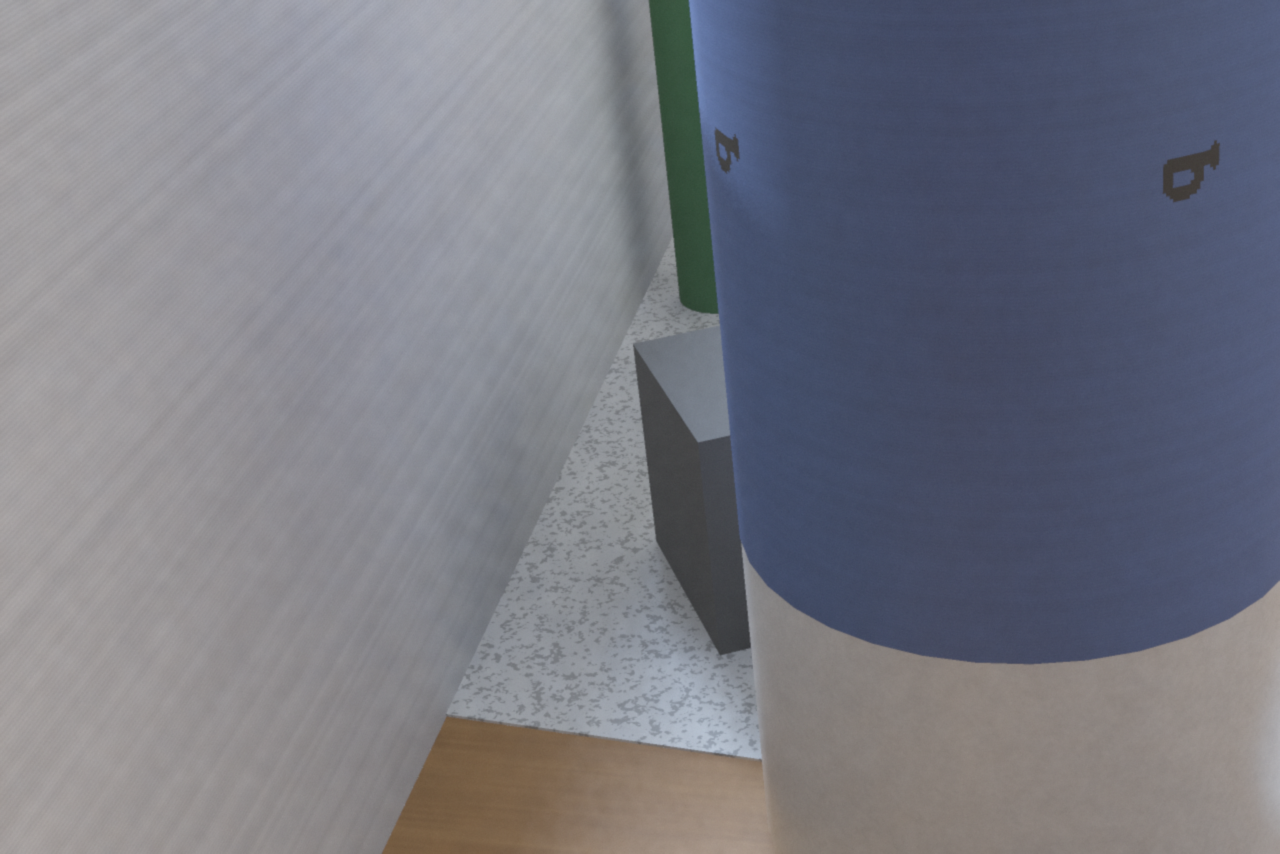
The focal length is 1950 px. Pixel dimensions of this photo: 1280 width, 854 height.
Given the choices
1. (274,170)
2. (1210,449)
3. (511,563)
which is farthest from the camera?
(511,563)

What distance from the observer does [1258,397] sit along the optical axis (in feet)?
0.591

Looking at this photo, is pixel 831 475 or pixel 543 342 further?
pixel 543 342

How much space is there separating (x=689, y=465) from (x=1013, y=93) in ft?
0.343

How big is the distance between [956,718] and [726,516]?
0.224 feet

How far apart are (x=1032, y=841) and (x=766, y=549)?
4.0cm

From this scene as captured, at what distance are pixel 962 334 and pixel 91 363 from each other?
0.075m

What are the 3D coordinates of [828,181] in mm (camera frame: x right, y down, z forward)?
(17, -22, 171)

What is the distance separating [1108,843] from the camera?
0.644 ft

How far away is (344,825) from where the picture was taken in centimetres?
22.3

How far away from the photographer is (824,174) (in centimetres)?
17.1

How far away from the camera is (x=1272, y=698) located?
201 mm

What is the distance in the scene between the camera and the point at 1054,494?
0.582 ft

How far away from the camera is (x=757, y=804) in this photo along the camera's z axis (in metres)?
0.235

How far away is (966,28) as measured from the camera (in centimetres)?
15.8

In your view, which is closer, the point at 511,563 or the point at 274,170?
the point at 274,170

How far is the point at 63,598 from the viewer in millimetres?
162

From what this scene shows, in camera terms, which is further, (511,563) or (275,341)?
(511,563)

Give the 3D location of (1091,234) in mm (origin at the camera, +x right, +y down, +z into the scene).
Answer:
(38, -16, 166)

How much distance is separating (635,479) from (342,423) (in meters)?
0.094

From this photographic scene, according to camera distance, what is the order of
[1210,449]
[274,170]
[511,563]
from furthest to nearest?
[511,563] > [274,170] > [1210,449]

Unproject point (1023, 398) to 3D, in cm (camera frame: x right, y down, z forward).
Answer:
(3.4, -0.3, 17.3)

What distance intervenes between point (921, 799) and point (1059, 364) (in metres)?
0.051
